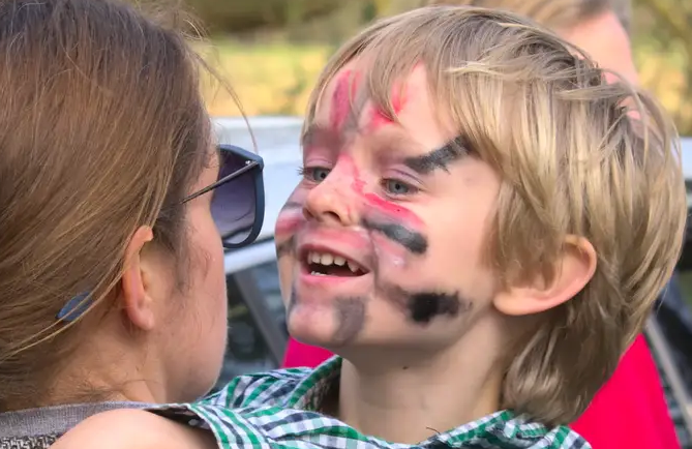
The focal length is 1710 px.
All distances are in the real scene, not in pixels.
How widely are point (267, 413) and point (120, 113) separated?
1.00 ft

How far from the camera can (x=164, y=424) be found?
51.0 inches

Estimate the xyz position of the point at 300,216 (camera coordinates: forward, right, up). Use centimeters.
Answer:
(179, -5, 1)

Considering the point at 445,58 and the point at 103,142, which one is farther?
the point at 445,58

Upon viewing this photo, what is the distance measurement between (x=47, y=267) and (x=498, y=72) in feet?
2.02

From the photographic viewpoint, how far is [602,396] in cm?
197

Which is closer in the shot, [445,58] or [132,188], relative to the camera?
[132,188]

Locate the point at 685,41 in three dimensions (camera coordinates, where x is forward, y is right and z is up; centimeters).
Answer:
(824, 162, 87)

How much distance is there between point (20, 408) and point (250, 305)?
1.21 m

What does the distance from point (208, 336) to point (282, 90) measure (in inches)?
328

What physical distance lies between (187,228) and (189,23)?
0.61 ft

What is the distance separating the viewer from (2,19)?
1299 millimetres

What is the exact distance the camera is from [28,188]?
1246mm

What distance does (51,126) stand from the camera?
125 centimetres

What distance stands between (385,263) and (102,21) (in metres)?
0.48

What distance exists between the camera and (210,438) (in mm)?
1313

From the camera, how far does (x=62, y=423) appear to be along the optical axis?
1.31 metres

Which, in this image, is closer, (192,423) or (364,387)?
(192,423)

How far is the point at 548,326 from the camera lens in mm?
1795

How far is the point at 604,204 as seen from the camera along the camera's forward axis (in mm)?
1734

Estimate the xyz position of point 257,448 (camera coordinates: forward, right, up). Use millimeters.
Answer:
(1302, -68, -172)
